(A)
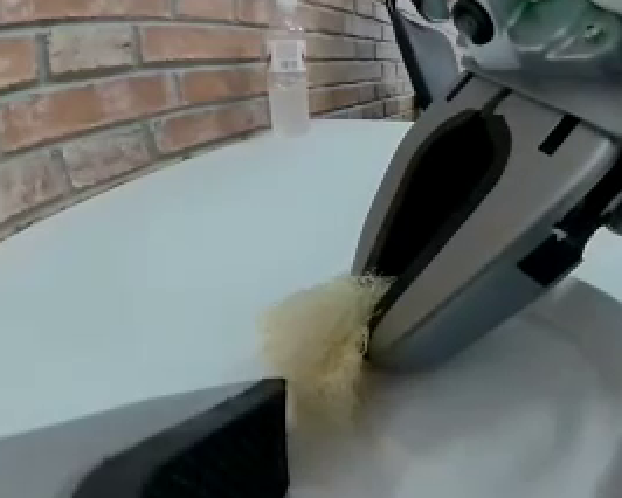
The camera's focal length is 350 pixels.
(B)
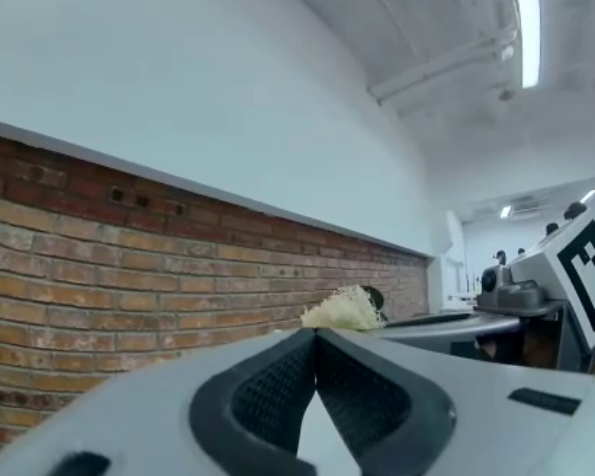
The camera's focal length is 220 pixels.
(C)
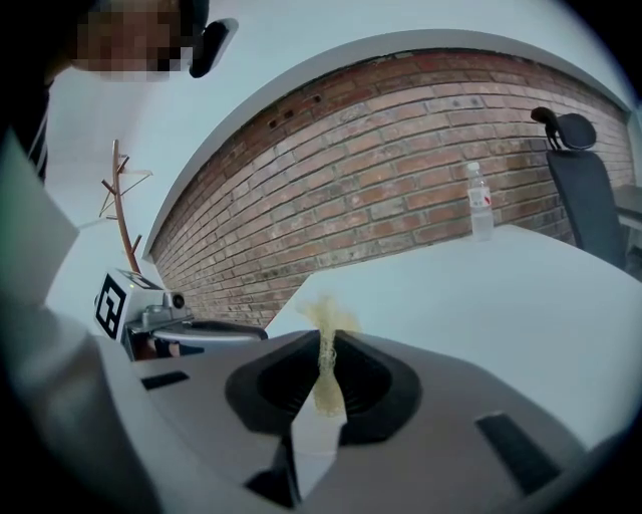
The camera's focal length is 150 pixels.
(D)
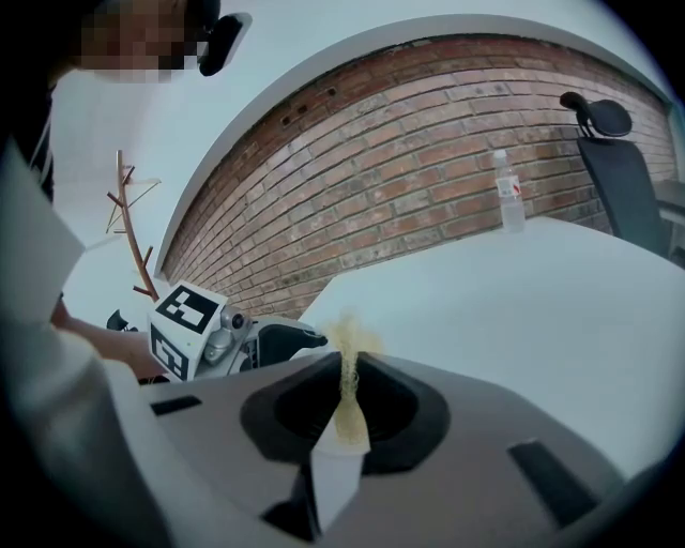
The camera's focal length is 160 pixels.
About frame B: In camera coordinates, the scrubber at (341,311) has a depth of 5.5 inches.
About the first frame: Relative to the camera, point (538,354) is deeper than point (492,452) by 1.0 inches.
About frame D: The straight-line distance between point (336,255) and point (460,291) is 16.9 inches.
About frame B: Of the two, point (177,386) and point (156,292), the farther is point (156,292).
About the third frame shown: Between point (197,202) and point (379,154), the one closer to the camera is point (379,154).
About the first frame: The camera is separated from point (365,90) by 36.9 inches.
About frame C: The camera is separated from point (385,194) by 17.4 inches.
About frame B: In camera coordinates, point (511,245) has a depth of 157.8 inches.
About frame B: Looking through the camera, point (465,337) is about 3.7 inches away.
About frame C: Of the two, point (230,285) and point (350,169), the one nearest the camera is point (350,169).
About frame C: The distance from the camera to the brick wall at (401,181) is 16.3 inches.
